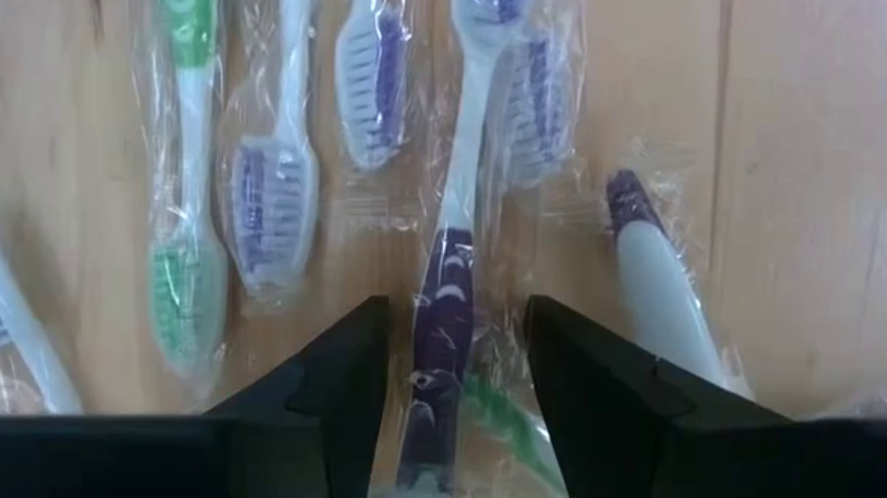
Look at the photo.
Operator: How far from the tips of my gripper is the wrapped purple-handled toothbrush @ (441, 295)? Answer in a sentence.
Robot: The gap from the gripper tips to the wrapped purple-handled toothbrush @ (441, 295) is around 2cm.
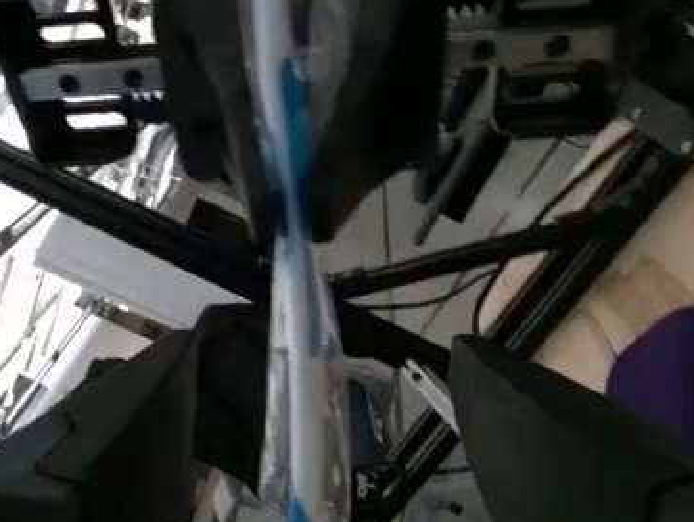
Operator: How far from the tips of my gripper is the toothbrush @ (296, 421)? Answer in a sentence.
Robot: The gap from the gripper tips to the toothbrush @ (296, 421) is around 3cm.
